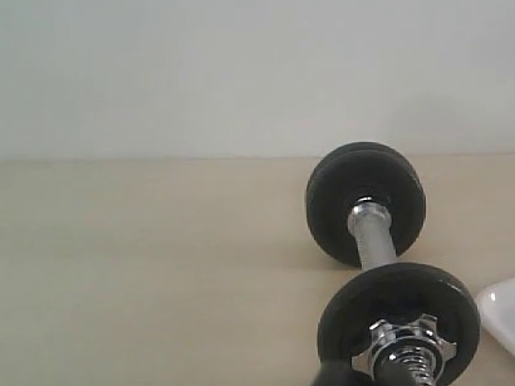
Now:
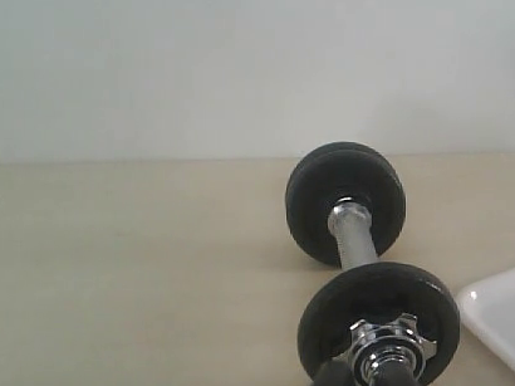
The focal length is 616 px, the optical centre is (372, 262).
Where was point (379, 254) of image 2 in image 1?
[399, 254]
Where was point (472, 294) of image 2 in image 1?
[492, 296]
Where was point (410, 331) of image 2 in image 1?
[429, 332]
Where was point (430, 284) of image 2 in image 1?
[450, 285]
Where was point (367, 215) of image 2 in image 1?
[387, 215]
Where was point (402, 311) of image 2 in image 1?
[422, 311]
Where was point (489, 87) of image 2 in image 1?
[510, 88]
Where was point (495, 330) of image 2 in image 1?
[514, 332]
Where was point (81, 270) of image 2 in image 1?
[103, 267]
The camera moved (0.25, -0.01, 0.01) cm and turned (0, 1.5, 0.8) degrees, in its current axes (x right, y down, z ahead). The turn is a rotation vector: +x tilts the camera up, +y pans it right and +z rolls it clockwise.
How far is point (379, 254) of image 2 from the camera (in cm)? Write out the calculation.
In image 1: (399, 254)
Lens distortion: small
With the camera's turn undone = (399, 254) rotated by (0, -1.5, -0.8) degrees = (383, 254)
Shift in x = 383 − 379 = 4 px, too small to triangulate
Depth by eye ≈ 49.2 cm
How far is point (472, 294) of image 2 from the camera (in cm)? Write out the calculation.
In image 1: (492, 296)
Lens distortion: small
With the camera's turn undone = (492, 296) rotated by (0, -1.5, -0.8) degrees = (476, 294)
Shift in x = 476 − 472 = 4 px, too small to triangulate
Depth by eye ≈ 45.1 cm
